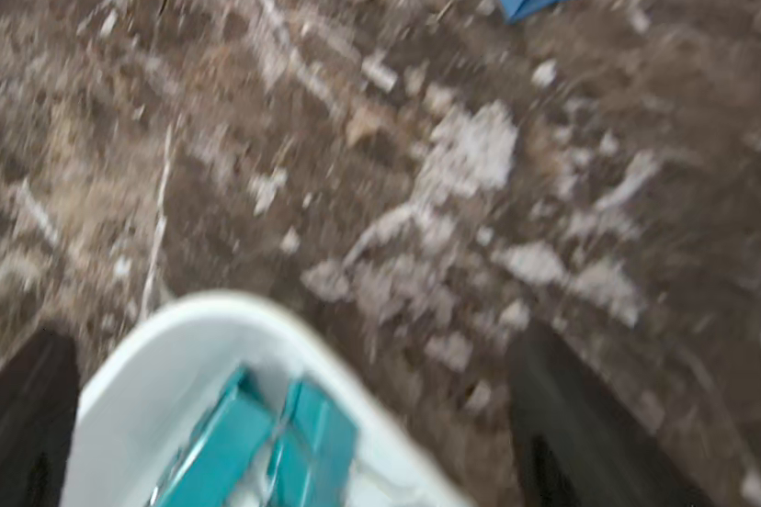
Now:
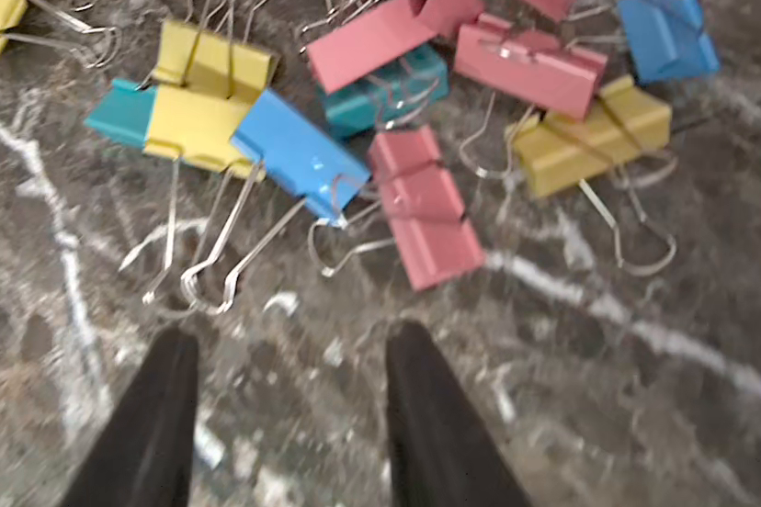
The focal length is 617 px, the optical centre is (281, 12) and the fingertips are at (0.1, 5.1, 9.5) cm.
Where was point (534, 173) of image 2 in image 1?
out of view
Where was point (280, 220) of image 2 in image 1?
out of view
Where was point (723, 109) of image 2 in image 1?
out of view
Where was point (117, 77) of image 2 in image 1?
out of view
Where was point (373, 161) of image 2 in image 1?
out of view
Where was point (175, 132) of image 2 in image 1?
out of view
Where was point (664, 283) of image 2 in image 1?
out of view
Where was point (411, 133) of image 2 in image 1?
out of view
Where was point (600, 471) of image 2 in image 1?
[726, 55]
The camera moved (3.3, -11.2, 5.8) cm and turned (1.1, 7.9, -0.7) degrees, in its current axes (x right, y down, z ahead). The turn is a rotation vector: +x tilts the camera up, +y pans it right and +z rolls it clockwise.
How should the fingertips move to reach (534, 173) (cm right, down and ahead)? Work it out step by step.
Match in image 1: out of view, so can't triangulate
Estimated depth ≈ 22.1 cm
Right of the camera ≈ 9.1 cm
Down from the camera ≈ 5.4 cm
Offset = (right, down, depth) − fingertips = (9.1, 5.4, 22.1) − (0.1, 5.1, 9.5) = (9.0, 0.3, 12.6) cm
Between the fingers? no
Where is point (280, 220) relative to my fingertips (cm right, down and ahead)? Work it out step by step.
Match in image 1: out of view, so can't triangulate
Estimated depth ≈ 24.1 cm
Right of the camera ≈ 0.0 cm
Down from the camera ≈ 7.6 cm
Offset = (right, down, depth) − fingertips = (0.0, 7.6, 24.1) − (0.1, 5.1, 9.5) = (-0.1, 2.5, 14.6) cm
Between the fingers? no
